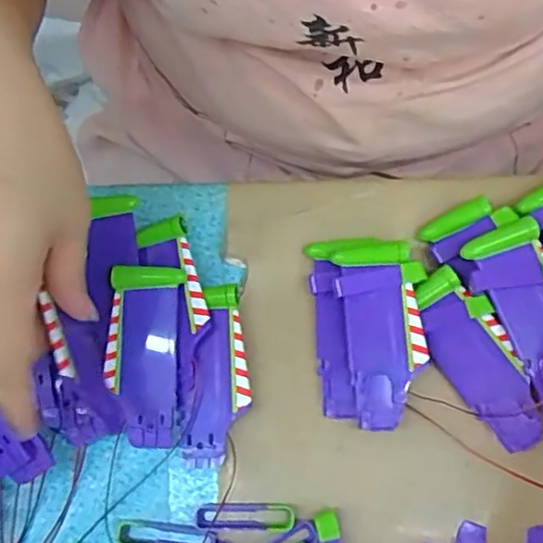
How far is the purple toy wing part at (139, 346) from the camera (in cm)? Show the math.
Edges: (147, 266), (137, 447)
Physical size: about 9.1 cm
Apparent size = sqrt((147 - 137)^2 + (447 - 266)^2) = 181 px
Focal length: about 650 px
Distance = focal length * physical size / apparent size = 650 * 9.1 / 181 = 32.7 cm
